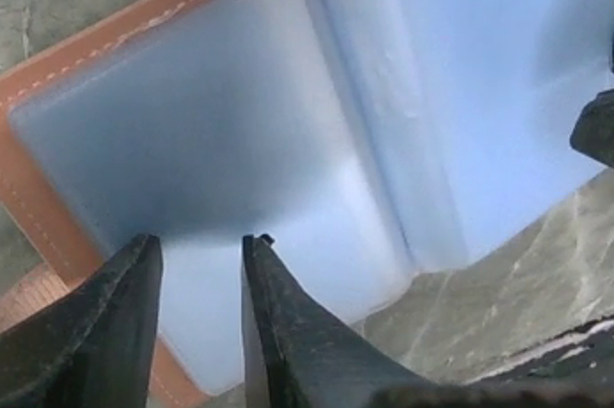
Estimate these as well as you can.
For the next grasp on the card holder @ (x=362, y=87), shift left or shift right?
right
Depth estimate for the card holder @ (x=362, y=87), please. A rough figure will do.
0.15 m
